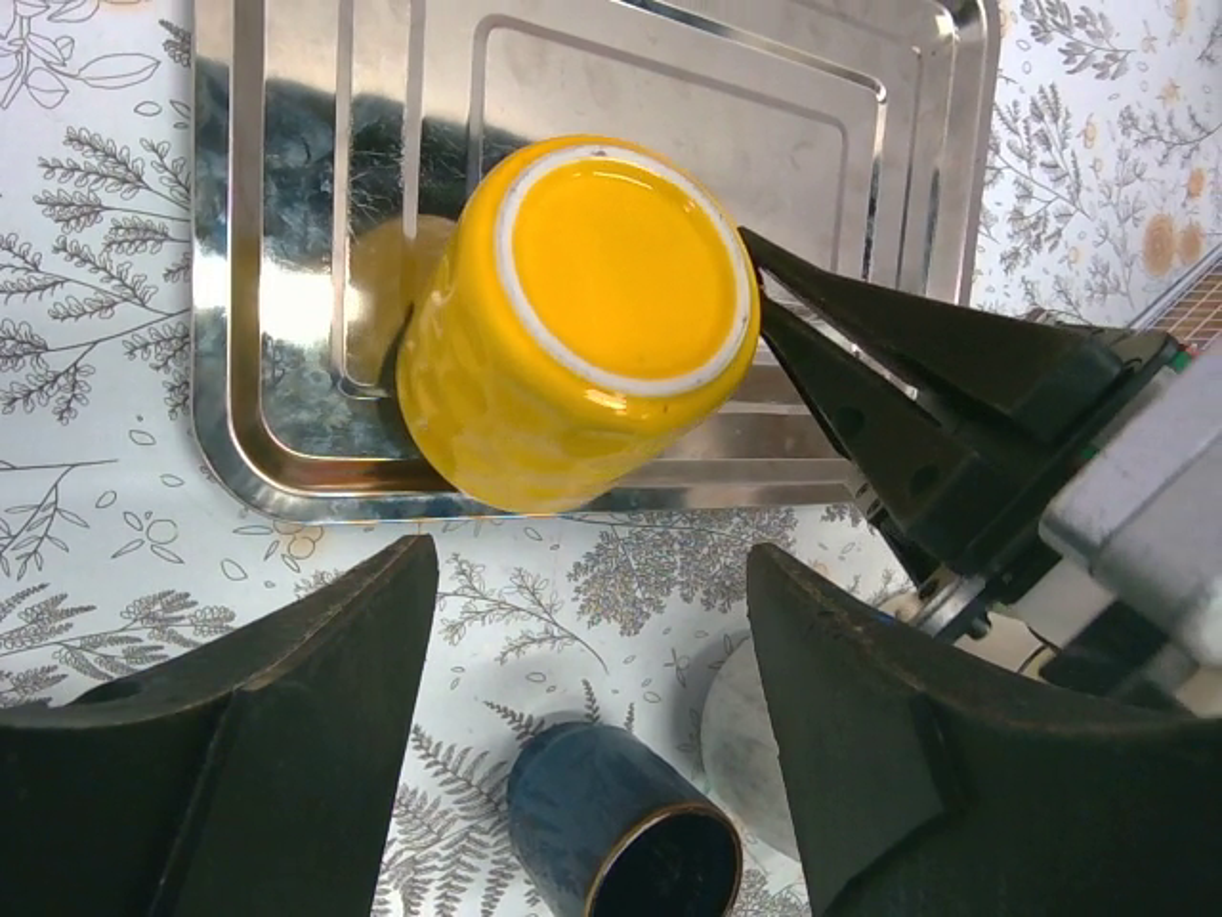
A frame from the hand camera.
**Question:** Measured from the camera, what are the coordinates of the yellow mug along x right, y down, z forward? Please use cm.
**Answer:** -0.3, -3.4, 17.8

